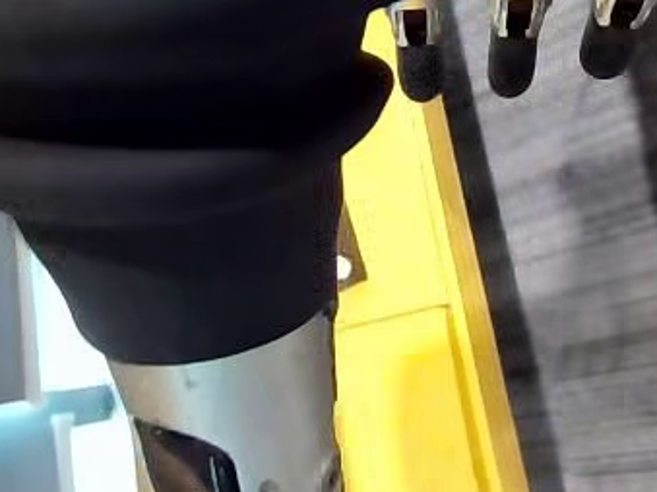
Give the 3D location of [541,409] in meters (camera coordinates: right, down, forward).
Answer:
(0.223, 0.172, 0.602)

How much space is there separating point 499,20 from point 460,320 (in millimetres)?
312

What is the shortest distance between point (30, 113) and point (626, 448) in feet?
2.032

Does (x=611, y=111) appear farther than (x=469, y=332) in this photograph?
Yes

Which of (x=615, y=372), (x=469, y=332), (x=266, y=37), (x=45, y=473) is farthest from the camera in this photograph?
(x=45, y=473)

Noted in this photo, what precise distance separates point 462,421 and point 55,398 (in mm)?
631

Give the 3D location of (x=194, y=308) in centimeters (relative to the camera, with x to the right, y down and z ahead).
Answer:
(-1.2, 0.6, 5.6)

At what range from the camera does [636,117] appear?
0.551 meters

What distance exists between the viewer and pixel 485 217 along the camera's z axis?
2.154 feet

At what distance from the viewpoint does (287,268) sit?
5.8 cm

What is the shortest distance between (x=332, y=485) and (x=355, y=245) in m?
0.415

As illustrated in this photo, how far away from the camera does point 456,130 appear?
68.7cm

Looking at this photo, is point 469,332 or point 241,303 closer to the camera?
point 241,303

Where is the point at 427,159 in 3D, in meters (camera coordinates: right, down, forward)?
(0.080, -0.070, 0.470)

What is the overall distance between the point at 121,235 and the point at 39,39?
0.052 feet

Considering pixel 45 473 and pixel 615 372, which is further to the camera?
pixel 45 473

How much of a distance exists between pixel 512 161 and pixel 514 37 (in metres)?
0.500

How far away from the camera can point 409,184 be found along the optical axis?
465mm

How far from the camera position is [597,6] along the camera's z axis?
147mm

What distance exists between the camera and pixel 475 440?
1.388 ft

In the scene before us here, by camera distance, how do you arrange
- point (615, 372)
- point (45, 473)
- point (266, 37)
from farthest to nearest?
1. point (45, 473)
2. point (615, 372)
3. point (266, 37)

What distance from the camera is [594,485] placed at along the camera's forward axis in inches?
22.17

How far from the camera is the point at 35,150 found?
2.00 inches
